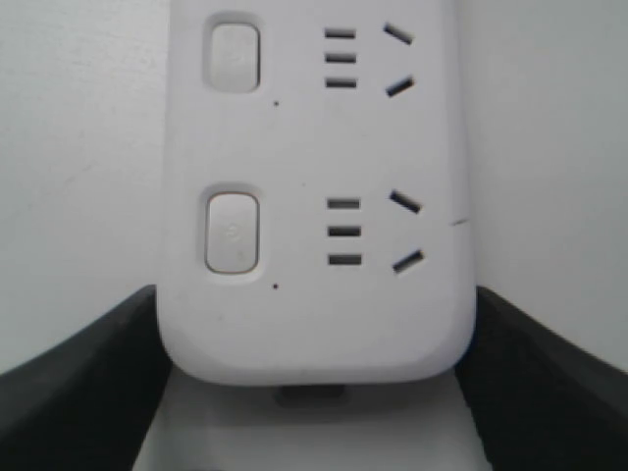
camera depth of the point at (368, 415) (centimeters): 12.2
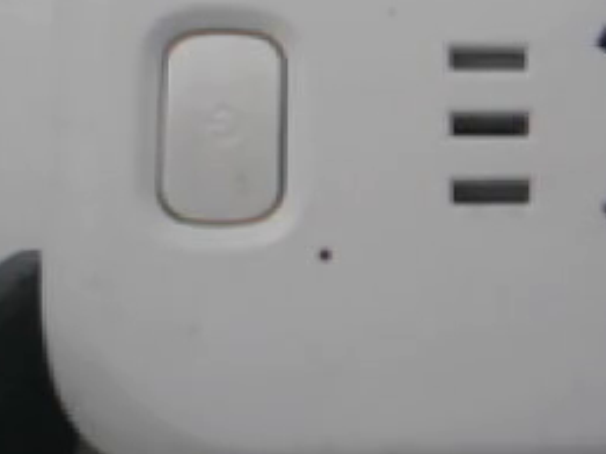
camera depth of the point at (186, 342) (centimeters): 9.9
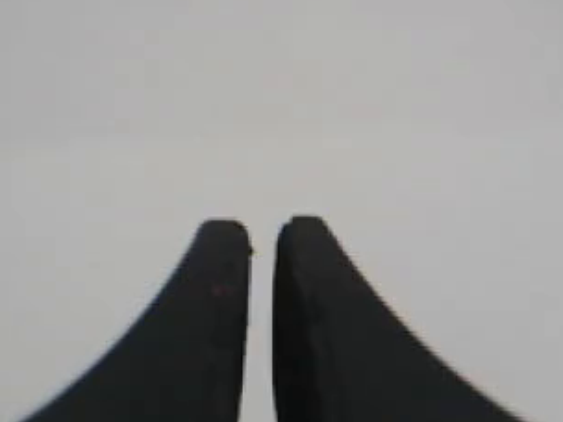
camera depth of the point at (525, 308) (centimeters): 40.6
